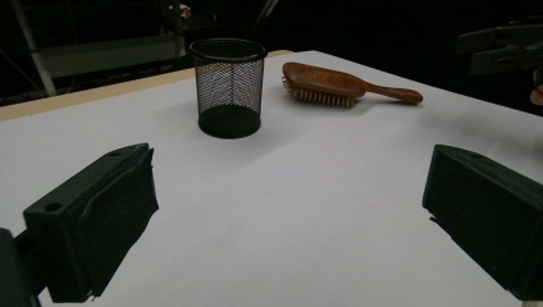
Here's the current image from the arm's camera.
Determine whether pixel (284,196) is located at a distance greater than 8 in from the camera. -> yes
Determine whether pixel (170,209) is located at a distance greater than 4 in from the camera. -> yes
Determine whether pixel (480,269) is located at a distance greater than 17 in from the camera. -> no
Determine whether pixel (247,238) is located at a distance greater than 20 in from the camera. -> no
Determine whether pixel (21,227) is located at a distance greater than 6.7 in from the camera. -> yes
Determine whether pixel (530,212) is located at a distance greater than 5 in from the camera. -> no
